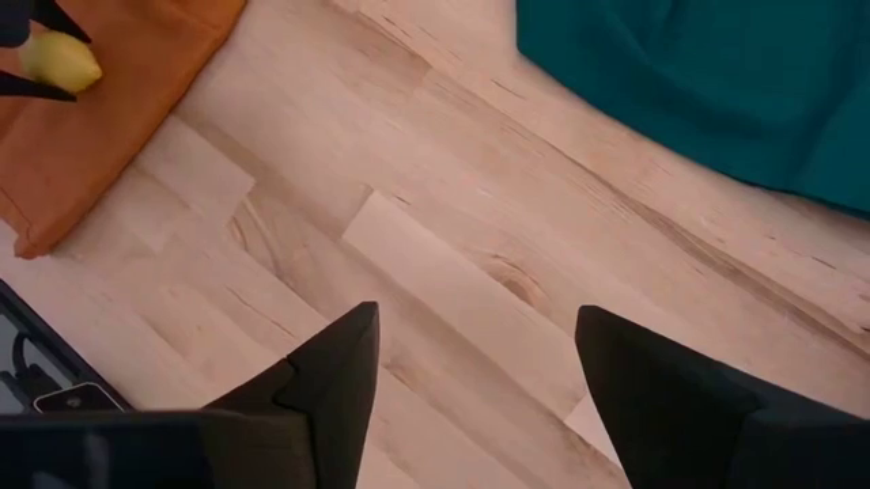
**Position of the yellow lemon w.r.t. the fingertips, camera axes x right, y down, z forward, in cm.**
(-28.8, -15.9, 21.7)

